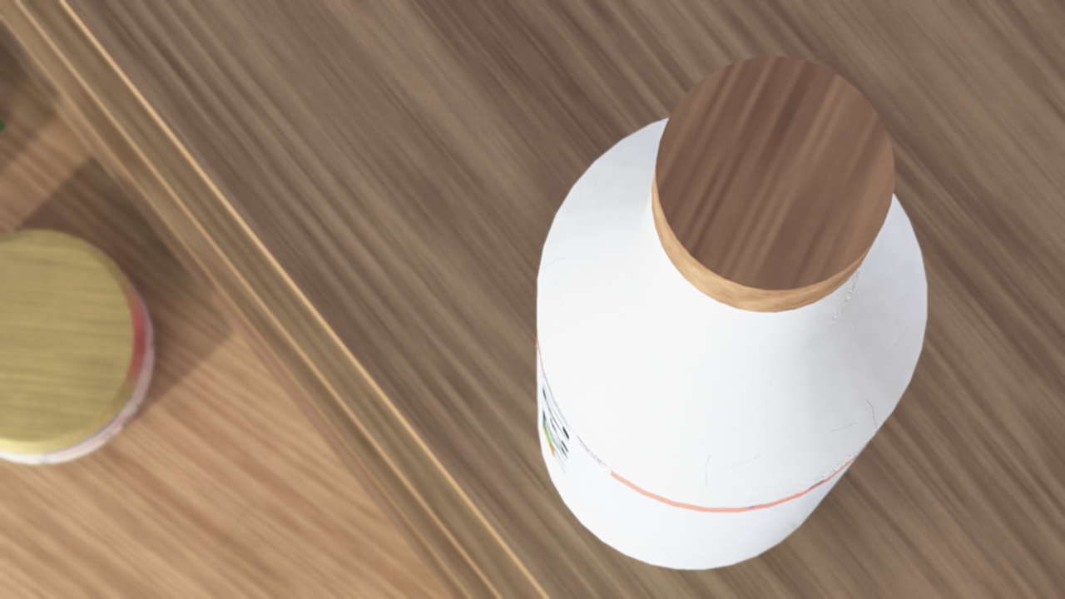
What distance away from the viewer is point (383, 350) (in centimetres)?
63.3

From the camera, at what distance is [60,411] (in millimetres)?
1190

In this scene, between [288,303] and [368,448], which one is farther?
[368,448]

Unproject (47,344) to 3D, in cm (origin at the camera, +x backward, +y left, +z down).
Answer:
(-119.4, 18.0, 1.6)

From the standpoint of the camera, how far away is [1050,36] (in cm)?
64.4

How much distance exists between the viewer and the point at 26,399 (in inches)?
46.87

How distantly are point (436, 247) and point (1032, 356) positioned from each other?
119 mm

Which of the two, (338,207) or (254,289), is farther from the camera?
(254,289)

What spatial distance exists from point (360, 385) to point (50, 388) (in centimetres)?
39.1

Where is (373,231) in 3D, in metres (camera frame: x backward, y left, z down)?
(-0.637, 0.031, -0.013)

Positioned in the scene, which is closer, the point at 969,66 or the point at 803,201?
the point at 803,201

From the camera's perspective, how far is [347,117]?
25.25 inches

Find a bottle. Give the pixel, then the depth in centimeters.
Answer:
(726,315), 42.7 centimeters

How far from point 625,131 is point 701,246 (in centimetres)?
24.0

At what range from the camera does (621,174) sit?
47.9cm

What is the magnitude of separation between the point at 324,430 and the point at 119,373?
8.0cm

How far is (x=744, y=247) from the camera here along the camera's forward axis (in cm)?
40.2

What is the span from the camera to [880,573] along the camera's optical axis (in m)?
0.626
